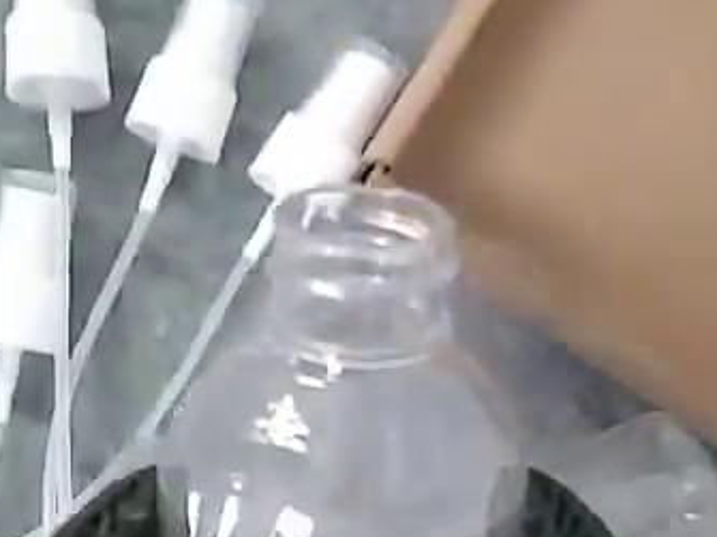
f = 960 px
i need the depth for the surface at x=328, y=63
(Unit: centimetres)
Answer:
25.3 cm
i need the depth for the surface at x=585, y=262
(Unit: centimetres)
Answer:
25.6 cm
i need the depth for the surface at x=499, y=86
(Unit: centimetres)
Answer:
25.9 cm
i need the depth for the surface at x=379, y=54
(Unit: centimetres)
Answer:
25.3 cm
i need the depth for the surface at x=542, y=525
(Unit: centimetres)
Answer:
11.8 cm
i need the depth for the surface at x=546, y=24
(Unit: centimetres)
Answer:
26.3 cm
